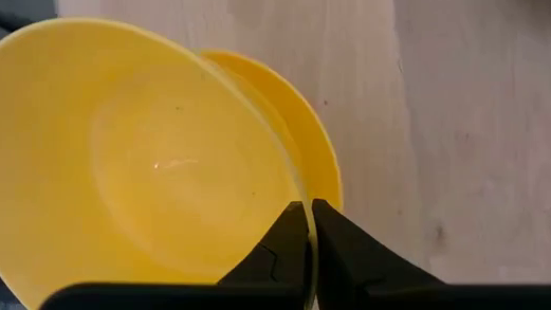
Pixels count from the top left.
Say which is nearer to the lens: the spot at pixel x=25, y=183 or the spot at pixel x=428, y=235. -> the spot at pixel x=25, y=183
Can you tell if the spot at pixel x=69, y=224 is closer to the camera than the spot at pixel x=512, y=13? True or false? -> true
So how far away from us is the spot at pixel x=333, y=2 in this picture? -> 0.164 m
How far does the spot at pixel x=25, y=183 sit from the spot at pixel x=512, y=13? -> 0.337 m
